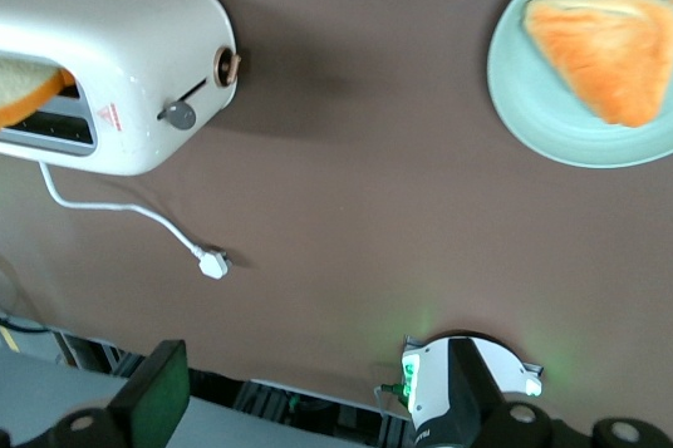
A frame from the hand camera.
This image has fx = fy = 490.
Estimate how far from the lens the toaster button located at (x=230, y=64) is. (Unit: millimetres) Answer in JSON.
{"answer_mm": 459}
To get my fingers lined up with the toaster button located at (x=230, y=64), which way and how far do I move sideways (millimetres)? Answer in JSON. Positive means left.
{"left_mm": 108}
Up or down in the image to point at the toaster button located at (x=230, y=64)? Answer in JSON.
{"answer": "up"}
